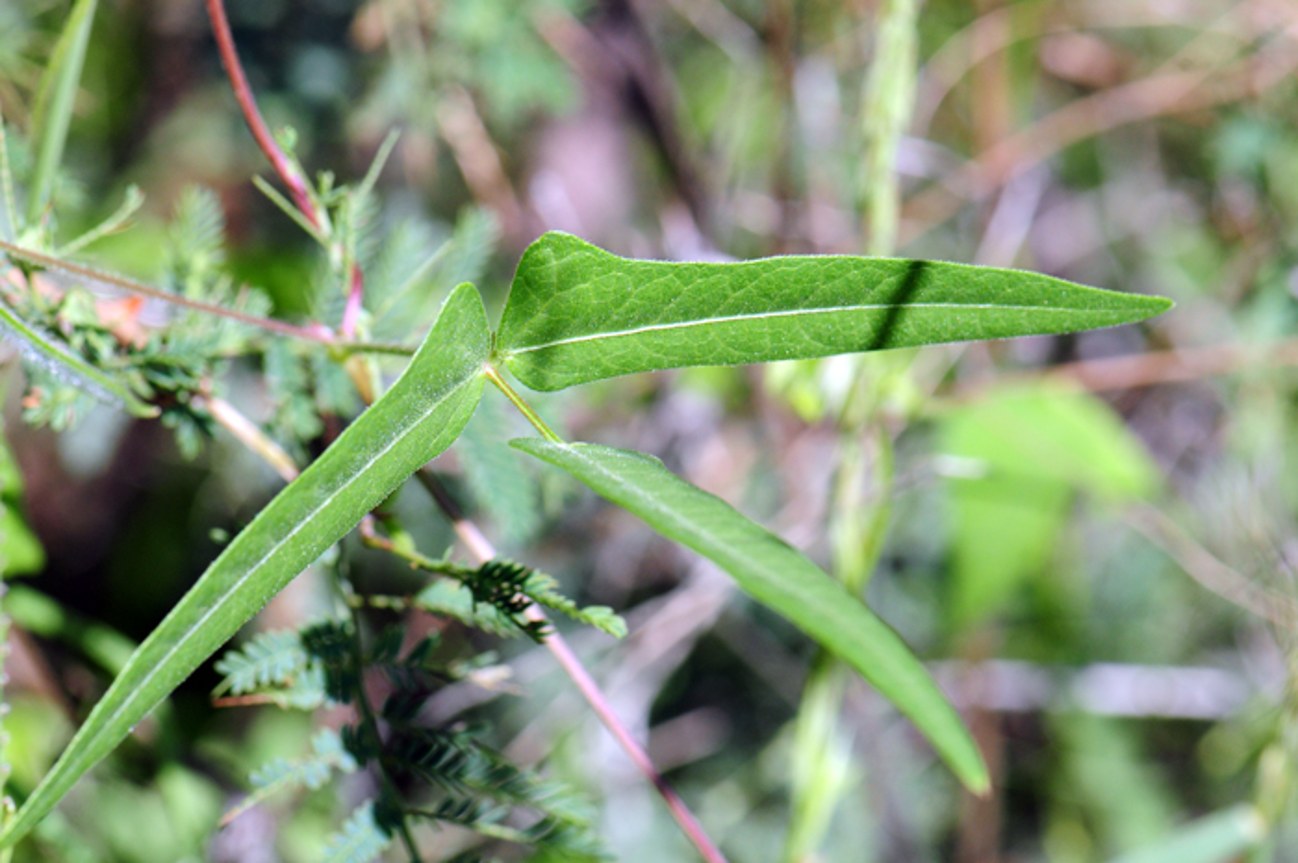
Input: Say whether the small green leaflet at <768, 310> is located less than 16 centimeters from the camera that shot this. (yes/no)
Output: Yes.
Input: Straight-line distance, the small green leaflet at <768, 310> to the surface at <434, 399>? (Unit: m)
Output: 0.030 meters
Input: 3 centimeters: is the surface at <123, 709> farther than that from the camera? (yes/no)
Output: Yes.
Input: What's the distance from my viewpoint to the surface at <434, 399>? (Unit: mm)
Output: Around 88 millimeters.
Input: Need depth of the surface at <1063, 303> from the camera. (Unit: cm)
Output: Approximately 8.7 centimeters.
